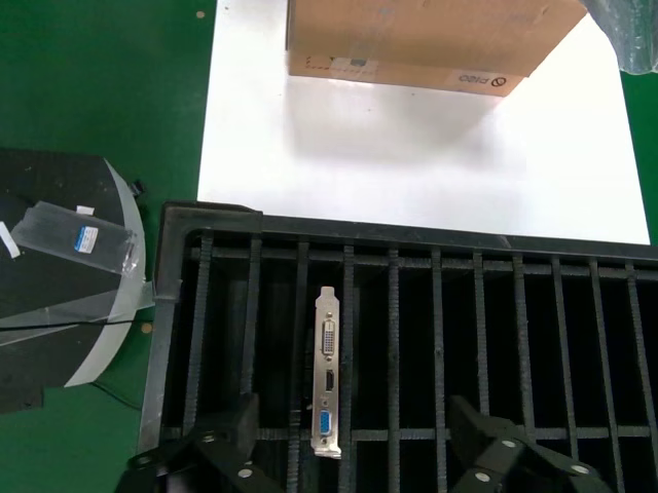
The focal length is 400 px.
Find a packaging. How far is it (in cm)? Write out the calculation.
Pixel: (478, 46)
Edges: (288, 47), (553, 47)
Size in pixels = 553 - 288 = 265 px
Actual size ≈ 30.8 cm
Distance from the camera = focal length * actual size / size in pixels = 400 * 30.8 / 265 = 46.5 cm
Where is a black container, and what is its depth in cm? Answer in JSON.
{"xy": [533, 328], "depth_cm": 38.3}
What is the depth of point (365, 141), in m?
0.511
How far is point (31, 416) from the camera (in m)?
1.001
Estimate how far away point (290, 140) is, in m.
0.495
